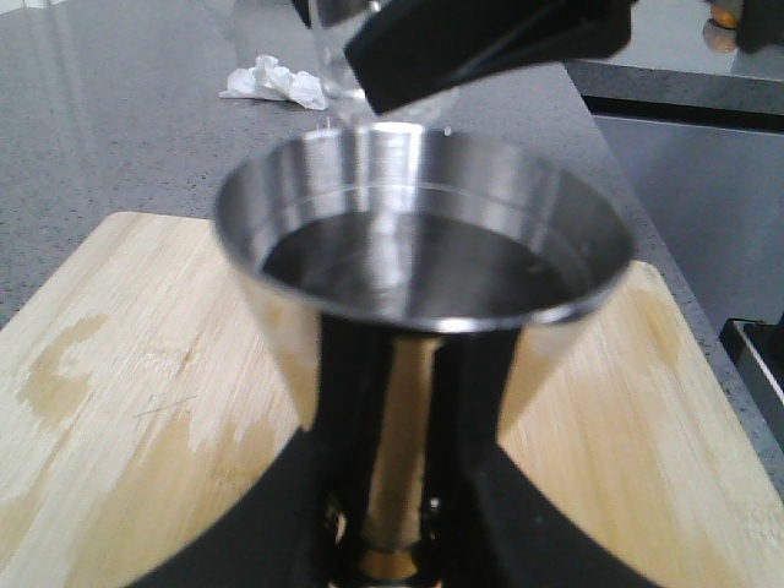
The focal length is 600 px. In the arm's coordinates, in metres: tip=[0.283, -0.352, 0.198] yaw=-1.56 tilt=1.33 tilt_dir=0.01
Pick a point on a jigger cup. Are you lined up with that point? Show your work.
Jigger cup: at (423, 268)
Going straight down, the gripper lands at: (390, 441)
Offset right in the image: about 0.003 m
Offset up in the image: about -0.001 m
Image right, in the arm's axes = (cos(yaw), sin(yaw)) = (cos(-1.56), sin(-1.56)) = (0.011, -1.000)
Image up, in the arm's axes = (-sin(yaw), cos(yaw)) = (1.000, 0.011)
Move = offset right * image right + offset up * image up = 0.003 * (0.011, -1.000) + (-0.001) * (1.000, 0.011) = (-0.001, -0.003) m
New position = tip + move = (0.283, -0.352) + (-0.001, -0.003) = (0.282, -0.355) m
Distance to move = sqrt((-0.001)^2 + (-0.003)^2) = 0.003 m
Lined up (within 0.02 m)? 0.003 < 0.02, so yes
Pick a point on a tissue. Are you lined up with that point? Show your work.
Tissue: at (267, 80)
Going straight down, the gripper lands at: (390, 441)
Offset right in the image: about -0.096 m
Offset up in the image: about 0.413 m
Image right, in the arm's axes = (cos(yaw), sin(yaw)) = (cos(-1.56), sin(-1.56)) = (0.011, -1.000)
Image up, in the arm's axes = (-sin(yaw), cos(yaw)) = (1.000, 0.011)
Move = offset right * image right + offset up * image up = -0.096 * (0.011, -1.000) + 0.413 * (1.000, 0.011) = (0.412, 0.101) m
New position = tip + move = (0.283, -0.352) + (0.412, 0.101) = (0.695, -0.251) m
Distance to move = sqrt(0.412^2 + 0.101^2) = 0.424 m
Lined up (within 0.02 m)? 0.424 >= 0.02, so no
